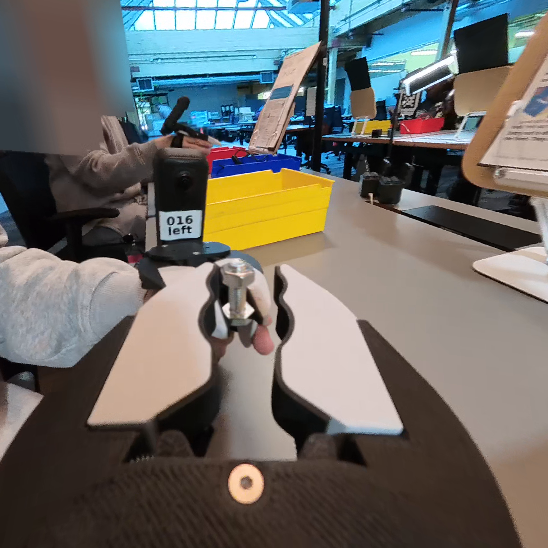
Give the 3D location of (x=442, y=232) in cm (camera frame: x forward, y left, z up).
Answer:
(60.5, -32.3, 7.9)

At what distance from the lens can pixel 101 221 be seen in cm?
104.1

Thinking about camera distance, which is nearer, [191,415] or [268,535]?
[268,535]

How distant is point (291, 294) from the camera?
10.8 cm

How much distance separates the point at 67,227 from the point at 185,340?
1128 mm

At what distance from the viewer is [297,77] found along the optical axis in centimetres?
128.4

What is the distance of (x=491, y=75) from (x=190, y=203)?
2146 millimetres

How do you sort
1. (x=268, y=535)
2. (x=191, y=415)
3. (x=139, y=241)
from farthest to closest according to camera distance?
(x=139, y=241)
(x=191, y=415)
(x=268, y=535)

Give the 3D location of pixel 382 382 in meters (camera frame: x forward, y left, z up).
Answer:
(0.076, -0.027, -0.028)

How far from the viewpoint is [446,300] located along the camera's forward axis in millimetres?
396

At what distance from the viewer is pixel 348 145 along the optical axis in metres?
3.073

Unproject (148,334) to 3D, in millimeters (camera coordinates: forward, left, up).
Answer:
(83, 39, -19)

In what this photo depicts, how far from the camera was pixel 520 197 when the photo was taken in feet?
5.935

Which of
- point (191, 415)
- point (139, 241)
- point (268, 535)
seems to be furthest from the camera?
point (139, 241)

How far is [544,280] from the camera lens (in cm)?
42.6

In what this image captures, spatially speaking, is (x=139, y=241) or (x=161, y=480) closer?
(x=161, y=480)

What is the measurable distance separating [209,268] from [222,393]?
18.6 centimetres

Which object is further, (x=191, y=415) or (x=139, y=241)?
(x=139, y=241)

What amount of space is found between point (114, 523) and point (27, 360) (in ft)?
1.242

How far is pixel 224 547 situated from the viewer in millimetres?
41

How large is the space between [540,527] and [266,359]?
0.703ft

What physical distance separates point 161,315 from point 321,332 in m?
0.052

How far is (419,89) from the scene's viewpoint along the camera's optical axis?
82.25 inches
